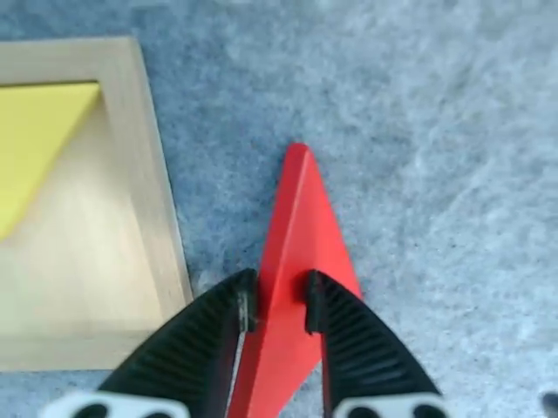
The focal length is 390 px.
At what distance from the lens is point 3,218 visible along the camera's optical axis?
0.393 ft

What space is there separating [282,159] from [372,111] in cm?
3.0

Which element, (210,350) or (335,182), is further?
(335,182)

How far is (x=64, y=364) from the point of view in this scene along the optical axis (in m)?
0.158

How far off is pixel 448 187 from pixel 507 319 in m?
0.066

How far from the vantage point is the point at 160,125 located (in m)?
0.117

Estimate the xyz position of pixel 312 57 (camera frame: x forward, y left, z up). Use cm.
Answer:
(10.7, -0.6, 4.2)

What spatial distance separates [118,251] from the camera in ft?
0.453

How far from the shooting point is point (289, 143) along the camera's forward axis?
0.391 feet

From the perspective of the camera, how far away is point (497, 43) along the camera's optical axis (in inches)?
4.14

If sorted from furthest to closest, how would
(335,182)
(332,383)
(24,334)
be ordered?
(24,334) > (335,182) > (332,383)

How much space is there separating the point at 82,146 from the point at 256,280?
0.218 feet

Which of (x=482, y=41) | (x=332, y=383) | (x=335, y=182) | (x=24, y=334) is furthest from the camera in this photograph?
(x=24, y=334)

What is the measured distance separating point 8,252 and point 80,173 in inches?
1.80

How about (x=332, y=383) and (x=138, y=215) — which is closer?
(x=332, y=383)

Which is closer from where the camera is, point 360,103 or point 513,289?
point 360,103

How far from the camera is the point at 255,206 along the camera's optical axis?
0.130 m

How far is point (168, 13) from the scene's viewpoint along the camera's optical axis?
0.102 m

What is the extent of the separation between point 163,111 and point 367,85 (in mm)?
59

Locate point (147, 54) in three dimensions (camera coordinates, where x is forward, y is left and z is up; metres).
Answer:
(0.107, 0.038, 0.042)

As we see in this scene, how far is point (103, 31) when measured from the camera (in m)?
0.104

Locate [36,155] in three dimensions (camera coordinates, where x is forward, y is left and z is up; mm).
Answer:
(110, 71, 15)

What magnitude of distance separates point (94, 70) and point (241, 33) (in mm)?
39
